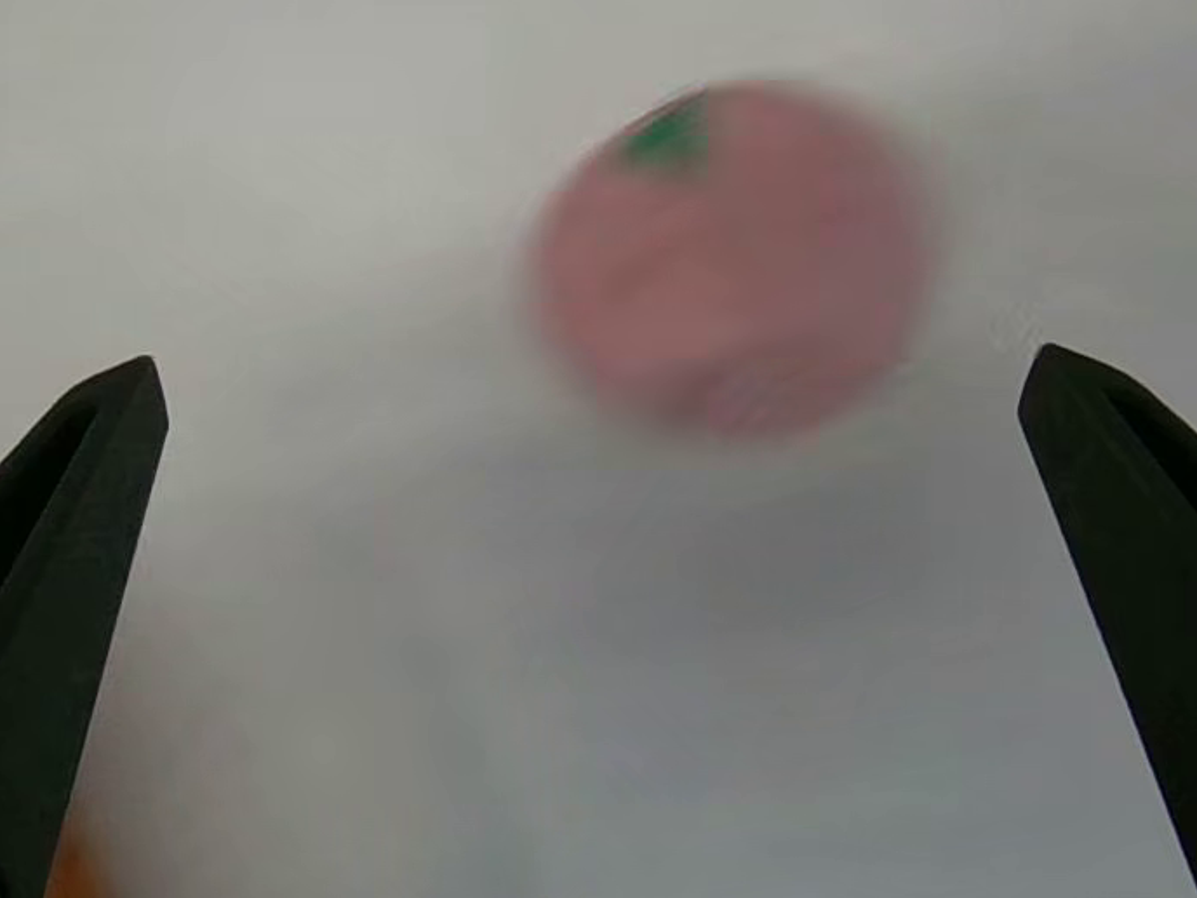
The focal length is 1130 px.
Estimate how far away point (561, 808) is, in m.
0.286
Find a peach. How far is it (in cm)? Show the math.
Location: (731, 258)
Edge pixels: (547, 203), (921, 310)
Apparent size = √((921 − 547)² + (310 − 203)²) = 389 px
Physical size ≈ 8.7 cm
Distance = focal length × physical size / apparent size = 1130 × 8.7 / 389 = 25.3 cm
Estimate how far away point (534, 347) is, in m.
0.262
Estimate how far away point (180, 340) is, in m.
0.274
